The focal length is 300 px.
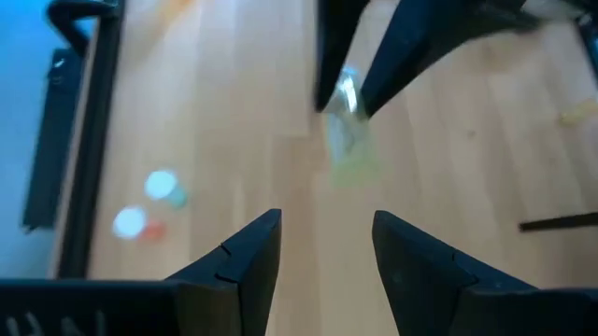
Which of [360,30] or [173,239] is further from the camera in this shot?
[360,30]

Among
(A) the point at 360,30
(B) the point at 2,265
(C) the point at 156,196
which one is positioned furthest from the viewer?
(B) the point at 2,265

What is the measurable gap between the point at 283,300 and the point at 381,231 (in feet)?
0.881

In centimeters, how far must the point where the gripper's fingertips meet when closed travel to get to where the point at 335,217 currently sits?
25.7

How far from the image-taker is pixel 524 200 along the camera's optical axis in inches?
15.52

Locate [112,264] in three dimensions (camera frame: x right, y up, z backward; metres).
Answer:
(-0.204, -0.100, -0.323)

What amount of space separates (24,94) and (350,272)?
1426 millimetres

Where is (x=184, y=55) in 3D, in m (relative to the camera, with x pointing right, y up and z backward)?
(-0.159, 0.158, -0.407)

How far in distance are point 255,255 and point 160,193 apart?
279 millimetres

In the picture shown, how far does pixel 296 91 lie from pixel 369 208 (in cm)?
18.0

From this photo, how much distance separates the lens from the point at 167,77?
1.296 feet

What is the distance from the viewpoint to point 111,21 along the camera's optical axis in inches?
15.13

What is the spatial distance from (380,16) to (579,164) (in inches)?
14.01

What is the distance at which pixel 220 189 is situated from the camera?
36.0 centimetres

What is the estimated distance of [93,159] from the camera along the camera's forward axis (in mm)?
341

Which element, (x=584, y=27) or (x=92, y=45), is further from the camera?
(x=584, y=27)

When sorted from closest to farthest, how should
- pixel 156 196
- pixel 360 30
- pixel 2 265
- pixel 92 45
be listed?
pixel 156 196 → pixel 92 45 → pixel 360 30 → pixel 2 265

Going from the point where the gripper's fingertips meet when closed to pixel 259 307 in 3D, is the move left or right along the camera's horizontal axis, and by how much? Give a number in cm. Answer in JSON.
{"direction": "left", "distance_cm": 2.1}

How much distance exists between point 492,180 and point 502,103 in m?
0.124

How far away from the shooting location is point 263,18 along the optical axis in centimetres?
43.8

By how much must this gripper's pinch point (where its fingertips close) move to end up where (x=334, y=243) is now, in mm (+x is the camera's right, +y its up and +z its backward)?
(29, -64, -245)

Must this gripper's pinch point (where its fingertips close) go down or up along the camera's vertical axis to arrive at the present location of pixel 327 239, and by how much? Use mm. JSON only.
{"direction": "down", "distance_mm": 60}

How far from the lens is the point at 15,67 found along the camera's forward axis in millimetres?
1170

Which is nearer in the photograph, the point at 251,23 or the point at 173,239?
the point at 173,239

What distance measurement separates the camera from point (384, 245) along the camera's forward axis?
0.093 meters

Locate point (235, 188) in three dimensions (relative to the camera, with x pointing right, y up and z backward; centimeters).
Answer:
(-7.9, -1.9, -36.2)

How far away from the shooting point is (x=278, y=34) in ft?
1.416
